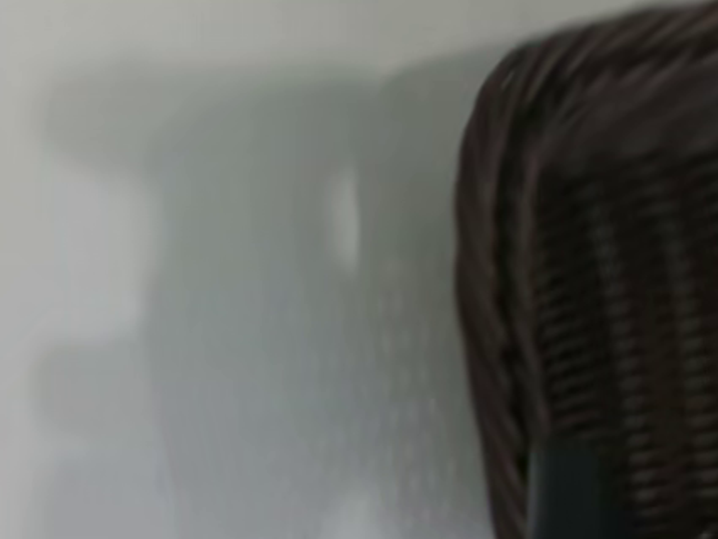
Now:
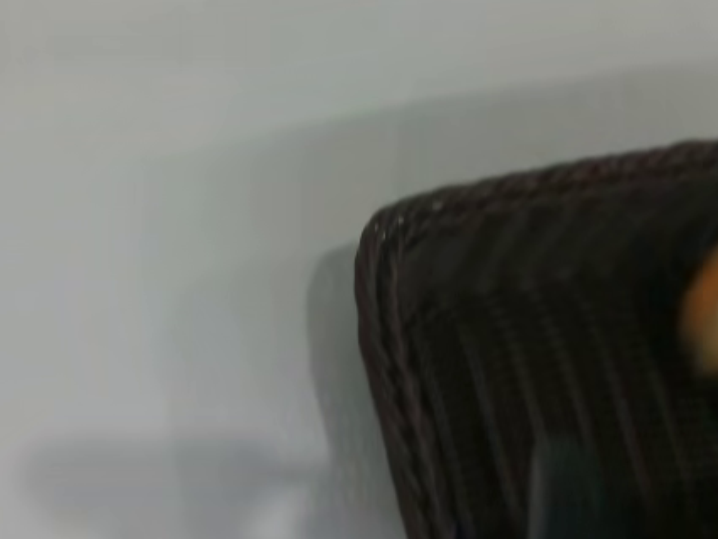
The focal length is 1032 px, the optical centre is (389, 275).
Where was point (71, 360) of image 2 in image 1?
[2, 226]
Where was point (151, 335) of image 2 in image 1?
[123, 192]
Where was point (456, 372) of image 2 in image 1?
[579, 274]
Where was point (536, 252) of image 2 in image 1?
out of view
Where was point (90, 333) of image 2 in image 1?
[30, 185]
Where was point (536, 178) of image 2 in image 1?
out of view
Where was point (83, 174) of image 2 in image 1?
out of view
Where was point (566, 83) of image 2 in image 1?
out of view
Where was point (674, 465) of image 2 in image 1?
out of view
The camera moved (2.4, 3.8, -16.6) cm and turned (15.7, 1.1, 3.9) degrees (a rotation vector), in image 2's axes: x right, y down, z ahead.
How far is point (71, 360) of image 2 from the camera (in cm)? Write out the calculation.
In image 1: (2, 226)
Lens distortion: small
Corrected for the turn = (2, 226) rotated by (-15.7, -1.1, -3.9) degrees = (-25, 542)
Disparity in y = 542 - 360 = 182 px
Pixels from centre = 542 - 275 = 267 px
Depth = (focal length · move down - pixels from centre · move ahead) / disparity = (1032 · 3.8 - 267 · (-16.6)) / 182 = (3921.6 - (-4432.2)) / 182 = 8353.8 / 182 = 45.9 cm
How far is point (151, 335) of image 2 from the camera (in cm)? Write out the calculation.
In image 1: (123, 192)
Lens distortion: small
Corrected for the turn = (123, 192) rotated by (-15.7, -1.1, -3.9) degrees = (101, 497)
Disparity in y = 497 - 335 = 162 px
Pixels from centre = 497 - 275 = 222 px
Depth = (focal length · move down - pixels from centre · move ahead) / disparity = (1032 · 3.8 - 222 · (-16.6)) / 162 = (3921.6 - (-3685.2)) / 162 = 7606.8 / 162 = 47.0 cm
